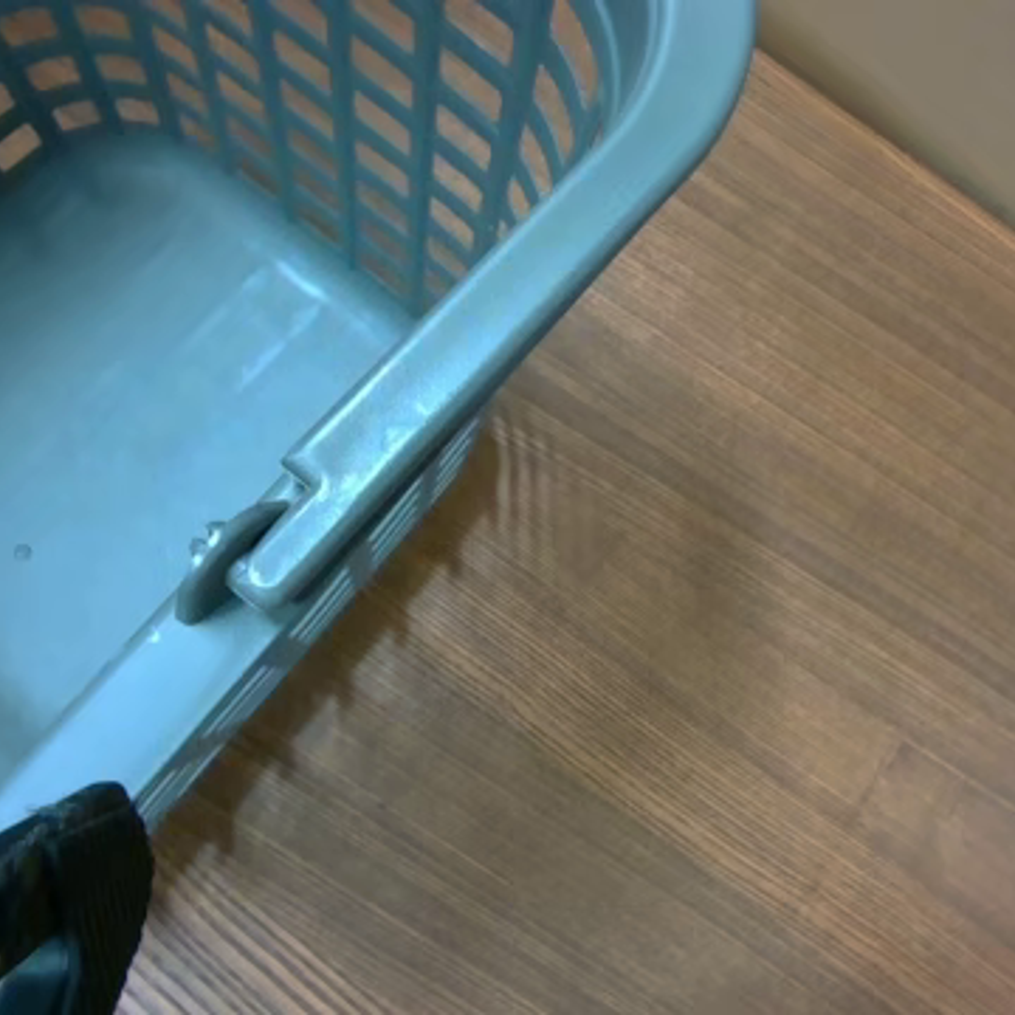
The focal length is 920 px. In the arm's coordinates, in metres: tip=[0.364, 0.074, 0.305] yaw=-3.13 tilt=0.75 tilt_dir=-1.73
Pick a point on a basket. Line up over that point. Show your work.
Basket: at (148, 252)
Where the gripper would land: (488, 784)
Error right in the picture ≈ -0.161 m
Error up in the picture ≈ 0.226 m
Picture right, in the arm's axes = (cos(yaw), sin(yaw)) = (cos(-3.13), sin(-3.13)) = (-1.000, -0.012)
Picture up, in the arm's axes = (-sin(yaw), cos(yaw)) = (0.012, -1.000)
Move = error right · picture right + error up · picture up = -0.161 · (-1.000, -0.012) + 0.226 · (0.012, -1.000) = (0.164, -0.224) m
New position = tip + move = (0.364, 0.074) + (0.164, -0.224) = (0.528, -0.150) m
Length of the move = √(0.164² + (-0.224)²) = 0.278 m
Lined up before the move (within 0.02 m)? 0.278 ≥ 0.02, so no
